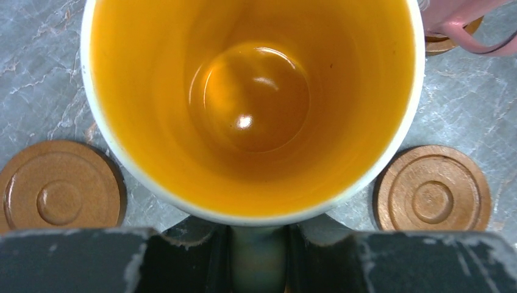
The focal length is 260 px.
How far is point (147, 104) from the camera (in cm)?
9.1
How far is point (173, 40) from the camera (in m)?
0.105
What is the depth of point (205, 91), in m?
0.151
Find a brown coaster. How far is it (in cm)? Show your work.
Position in the image: (433, 198)
Edges: (378, 187), (488, 187)
Apparent size = 488 - 378 = 110 px
Physical size ≈ 10.8 cm
Distance = focal length · physical size / apparent size = 260 · 10.8 / 110 = 25.5 cm
